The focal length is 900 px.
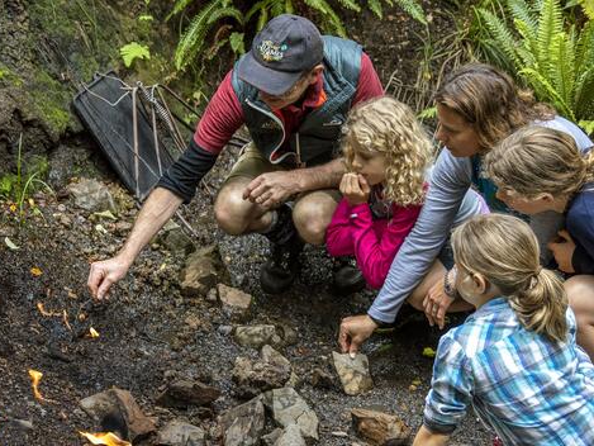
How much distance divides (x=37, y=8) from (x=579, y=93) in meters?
3.86

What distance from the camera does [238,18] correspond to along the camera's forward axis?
6.79 m

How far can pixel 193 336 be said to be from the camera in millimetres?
5035

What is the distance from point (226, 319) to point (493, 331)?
7.50 ft

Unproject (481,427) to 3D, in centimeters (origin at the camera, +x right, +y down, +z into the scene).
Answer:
(95, 105, 461)

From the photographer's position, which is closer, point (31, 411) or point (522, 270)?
point (522, 270)

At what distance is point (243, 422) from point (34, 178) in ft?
8.01

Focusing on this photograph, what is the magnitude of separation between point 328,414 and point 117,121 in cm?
275

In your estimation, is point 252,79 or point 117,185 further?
point 117,185

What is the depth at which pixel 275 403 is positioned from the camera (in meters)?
4.40

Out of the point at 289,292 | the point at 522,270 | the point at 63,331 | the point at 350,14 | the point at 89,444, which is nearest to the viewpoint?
the point at 522,270

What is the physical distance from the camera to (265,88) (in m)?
4.49

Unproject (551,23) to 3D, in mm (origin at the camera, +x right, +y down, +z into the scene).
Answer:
(1818, -1425, 6418)

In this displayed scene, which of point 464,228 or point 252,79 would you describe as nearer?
point 464,228

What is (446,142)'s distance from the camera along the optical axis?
4.16 meters

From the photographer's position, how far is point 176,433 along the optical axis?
13.4 feet

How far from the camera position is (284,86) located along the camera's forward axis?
450cm

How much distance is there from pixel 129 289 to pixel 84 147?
1.38m

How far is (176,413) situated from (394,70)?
3.89 m

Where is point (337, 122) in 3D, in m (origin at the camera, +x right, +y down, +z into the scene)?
(0.23, -0.56, 5.01)

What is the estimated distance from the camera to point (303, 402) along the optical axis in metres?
4.45

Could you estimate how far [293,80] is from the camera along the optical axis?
4.53m

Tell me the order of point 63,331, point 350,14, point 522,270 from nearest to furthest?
point 522,270, point 63,331, point 350,14
